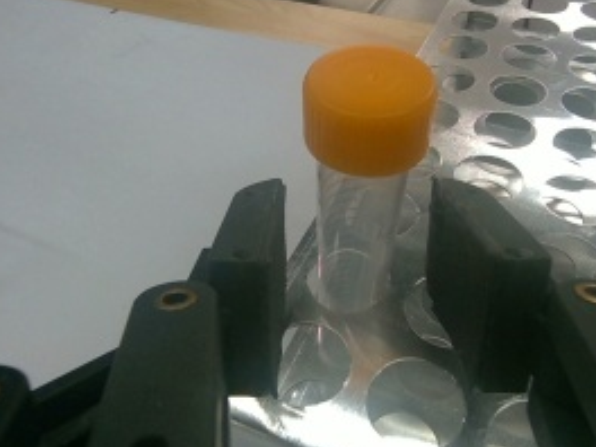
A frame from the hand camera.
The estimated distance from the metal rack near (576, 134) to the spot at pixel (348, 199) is 99 millimeters.
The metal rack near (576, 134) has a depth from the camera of 144 millimeters.
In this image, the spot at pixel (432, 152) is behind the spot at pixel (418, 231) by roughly 22 millimeters.
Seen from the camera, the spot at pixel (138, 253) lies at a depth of 222 millimeters.
